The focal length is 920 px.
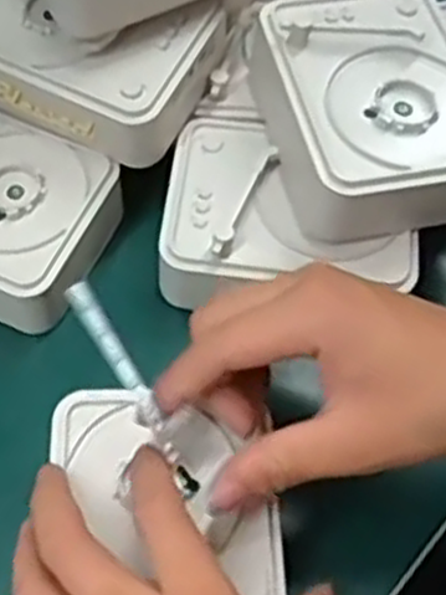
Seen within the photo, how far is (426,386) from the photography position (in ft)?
1.161

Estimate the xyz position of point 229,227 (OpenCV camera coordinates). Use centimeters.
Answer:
(0.3, -3.4, 44.3)

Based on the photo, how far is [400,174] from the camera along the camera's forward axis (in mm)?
421

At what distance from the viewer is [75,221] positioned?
455 millimetres

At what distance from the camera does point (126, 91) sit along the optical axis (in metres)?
0.445

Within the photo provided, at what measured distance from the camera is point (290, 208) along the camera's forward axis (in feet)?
1.527

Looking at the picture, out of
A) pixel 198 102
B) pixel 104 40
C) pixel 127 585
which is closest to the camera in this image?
pixel 127 585

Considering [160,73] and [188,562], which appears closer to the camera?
[188,562]

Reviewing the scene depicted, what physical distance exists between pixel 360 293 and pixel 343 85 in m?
0.135

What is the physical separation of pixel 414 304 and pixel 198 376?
9.0 centimetres

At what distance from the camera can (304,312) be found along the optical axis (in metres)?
0.353

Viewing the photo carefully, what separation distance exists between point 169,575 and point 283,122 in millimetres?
235

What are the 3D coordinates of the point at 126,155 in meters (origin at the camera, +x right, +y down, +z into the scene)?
(-0.050, -0.073, 0.467)

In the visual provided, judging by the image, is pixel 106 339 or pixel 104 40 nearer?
pixel 106 339

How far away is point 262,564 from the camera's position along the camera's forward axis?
38.4 centimetres

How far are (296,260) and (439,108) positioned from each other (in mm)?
100

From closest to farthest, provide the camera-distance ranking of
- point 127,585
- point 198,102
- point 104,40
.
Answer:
1. point 127,585
2. point 104,40
3. point 198,102

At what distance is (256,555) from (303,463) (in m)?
0.051

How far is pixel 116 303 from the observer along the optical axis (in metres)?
0.486

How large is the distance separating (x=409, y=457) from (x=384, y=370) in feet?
0.113

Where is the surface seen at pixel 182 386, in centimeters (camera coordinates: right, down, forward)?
(-1.7, 3.5, 36.8)

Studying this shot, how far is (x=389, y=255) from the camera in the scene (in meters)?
0.456
